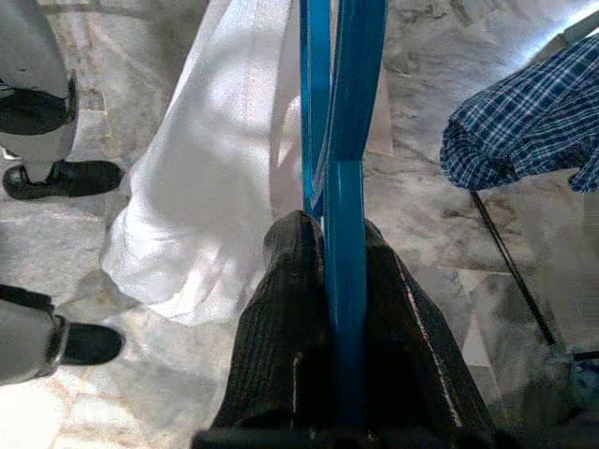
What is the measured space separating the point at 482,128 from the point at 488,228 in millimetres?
700

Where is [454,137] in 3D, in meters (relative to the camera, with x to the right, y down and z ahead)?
(0.215, -0.114, 0.519)

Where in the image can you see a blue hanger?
(345, 141)

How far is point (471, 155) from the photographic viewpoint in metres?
0.51

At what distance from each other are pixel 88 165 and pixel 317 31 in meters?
0.71

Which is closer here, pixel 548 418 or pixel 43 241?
pixel 43 241

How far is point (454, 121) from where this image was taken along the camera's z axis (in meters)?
0.48

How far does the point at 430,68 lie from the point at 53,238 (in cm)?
110.2

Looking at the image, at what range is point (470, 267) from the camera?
0.98 meters

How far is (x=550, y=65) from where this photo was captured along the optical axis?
0.40 m

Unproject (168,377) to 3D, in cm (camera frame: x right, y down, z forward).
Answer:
(-23.4, 28.1, 66.9)

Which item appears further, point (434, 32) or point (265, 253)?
point (434, 32)

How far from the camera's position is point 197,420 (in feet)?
2.18

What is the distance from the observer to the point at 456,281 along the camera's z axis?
95.4cm

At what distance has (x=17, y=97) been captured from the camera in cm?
35.9

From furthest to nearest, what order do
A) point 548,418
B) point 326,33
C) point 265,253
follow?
point 548,418, point 326,33, point 265,253

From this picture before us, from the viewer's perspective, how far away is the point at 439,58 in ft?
3.93

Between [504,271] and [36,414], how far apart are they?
107.5 centimetres
